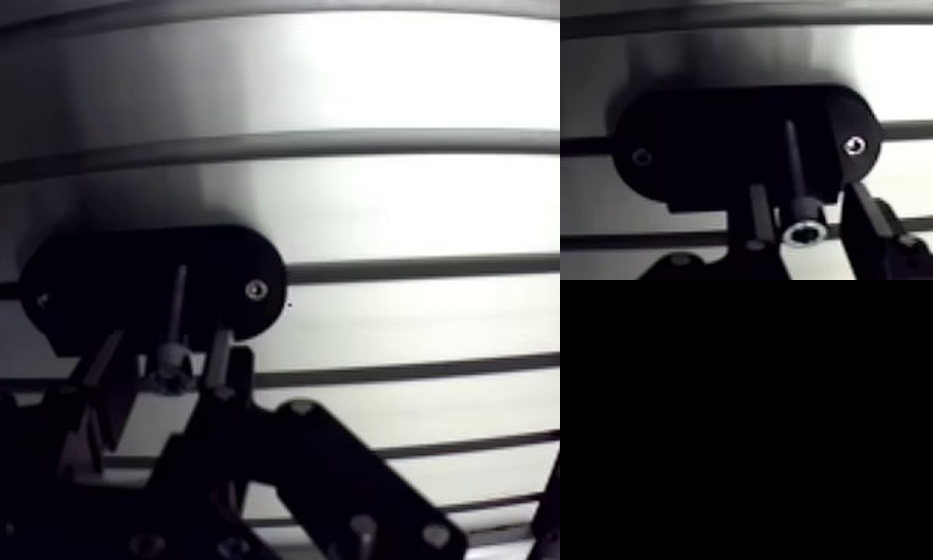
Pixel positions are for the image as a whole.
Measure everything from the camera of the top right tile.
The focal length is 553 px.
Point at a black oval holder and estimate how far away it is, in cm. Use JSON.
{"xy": [694, 151], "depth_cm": 20.3}
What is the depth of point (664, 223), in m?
0.24
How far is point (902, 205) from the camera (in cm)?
23.4
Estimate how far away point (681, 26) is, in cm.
19.7
